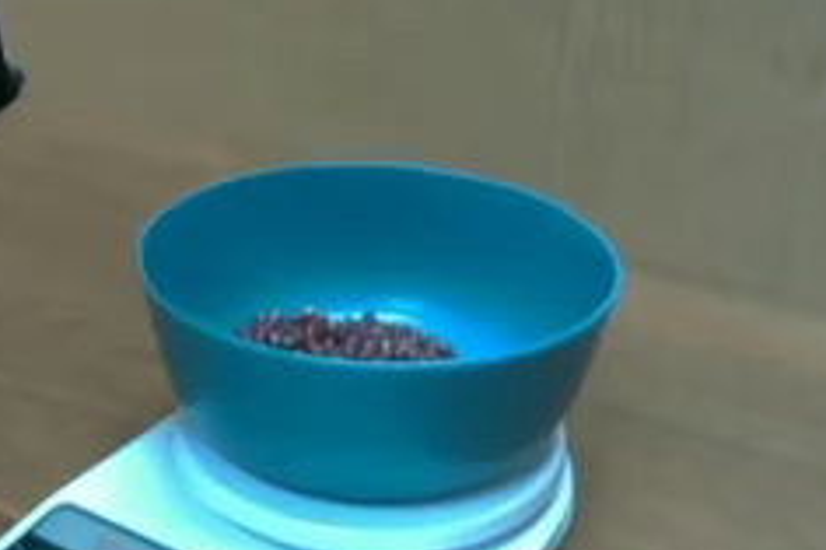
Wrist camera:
Width of the blue bowl please. Answer in a sentence. Answer: I'd put it at 135 millimeters.
